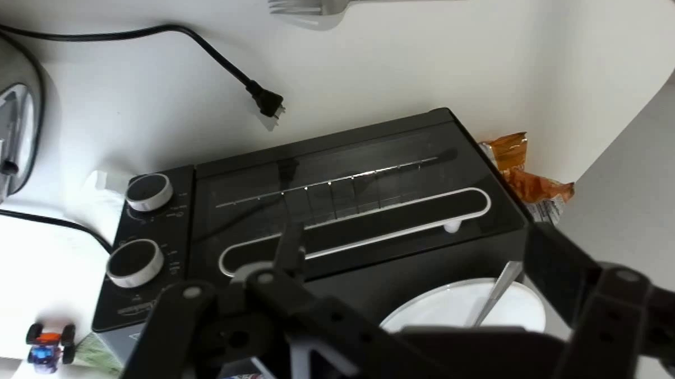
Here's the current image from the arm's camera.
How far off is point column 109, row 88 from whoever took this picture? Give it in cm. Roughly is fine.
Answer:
42 cm.
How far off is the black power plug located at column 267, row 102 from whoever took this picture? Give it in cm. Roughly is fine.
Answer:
43 cm.
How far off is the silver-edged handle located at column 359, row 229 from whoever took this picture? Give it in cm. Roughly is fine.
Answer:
31 cm.
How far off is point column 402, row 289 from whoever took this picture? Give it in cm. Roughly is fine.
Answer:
34 cm.
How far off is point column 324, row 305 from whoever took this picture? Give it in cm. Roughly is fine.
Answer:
10 cm.
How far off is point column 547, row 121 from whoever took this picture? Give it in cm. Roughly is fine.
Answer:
55 cm.
